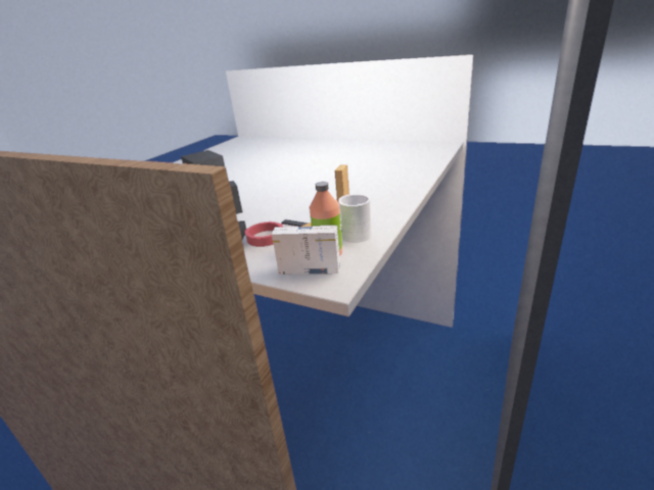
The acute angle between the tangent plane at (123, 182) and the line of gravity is 0 deg.
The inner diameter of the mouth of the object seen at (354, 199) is 2.6 inches.
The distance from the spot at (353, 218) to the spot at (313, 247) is 5.9 inches.
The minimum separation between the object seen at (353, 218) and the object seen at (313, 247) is 4.2 inches.
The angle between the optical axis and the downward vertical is 62 deg.
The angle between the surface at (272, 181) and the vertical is 90 deg.
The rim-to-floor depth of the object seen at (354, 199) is 3.5 inches.
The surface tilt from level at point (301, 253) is 90 deg.
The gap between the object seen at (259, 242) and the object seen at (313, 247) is 4.4 inches.
